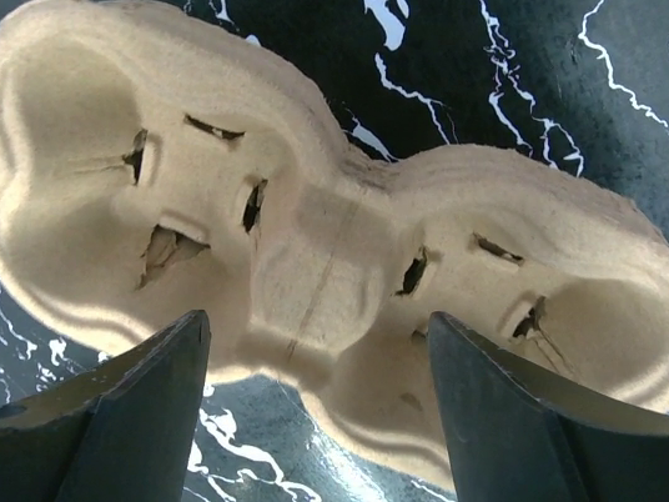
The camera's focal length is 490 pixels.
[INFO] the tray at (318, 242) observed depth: 132 mm
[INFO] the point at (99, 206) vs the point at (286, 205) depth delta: 27 mm
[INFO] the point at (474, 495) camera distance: 105 mm
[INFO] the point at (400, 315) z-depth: 185 mm
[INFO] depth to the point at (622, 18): 161 mm
